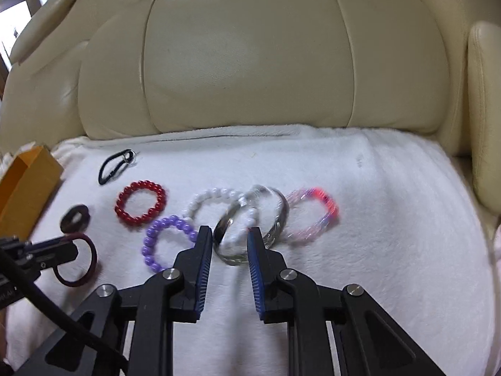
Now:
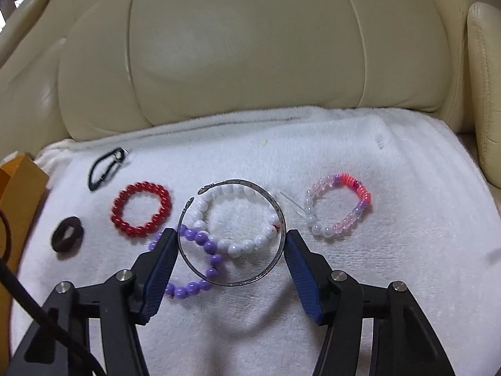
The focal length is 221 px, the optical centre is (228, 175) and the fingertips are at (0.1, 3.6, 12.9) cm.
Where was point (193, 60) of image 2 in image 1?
[198, 78]
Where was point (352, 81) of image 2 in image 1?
[340, 103]
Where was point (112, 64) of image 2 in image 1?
[128, 74]
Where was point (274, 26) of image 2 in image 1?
[270, 50]
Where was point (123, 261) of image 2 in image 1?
[120, 244]
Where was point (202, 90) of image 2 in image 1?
[204, 105]
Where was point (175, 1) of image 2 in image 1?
[186, 21]
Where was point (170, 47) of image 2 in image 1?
[179, 65]
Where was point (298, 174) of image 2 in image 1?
[276, 185]
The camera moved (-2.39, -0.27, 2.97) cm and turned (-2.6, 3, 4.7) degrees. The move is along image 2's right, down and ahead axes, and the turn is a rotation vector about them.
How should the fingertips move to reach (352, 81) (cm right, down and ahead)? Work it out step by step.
Same point in image 1: (340, 103)
Lens distortion: too large to triangulate
Depth by eye ~ 20.3 cm
Right of the camera ~ 13.9 cm
Down from the camera ~ -10.6 cm
From the fingertips = (right, down, depth) - fingertips = (13.9, -10.6, 20.3) - (0.1, 3.6, 12.9) = (13.8, -14.2, 7.4) cm
Between the fingers? no
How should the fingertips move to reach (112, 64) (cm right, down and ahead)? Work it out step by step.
Same point in image 1: (128, 74)
Lens distortion: too large to triangulate
Depth by eye ~ 23.9 cm
Right of the camera ~ -15.7 cm
Down from the camera ~ -15.0 cm
From the fingertips = (right, down, depth) - fingertips = (-15.7, -15.0, 23.9) - (0.1, 3.6, 12.9) = (-15.8, -18.6, 11.0) cm
Between the fingers? no
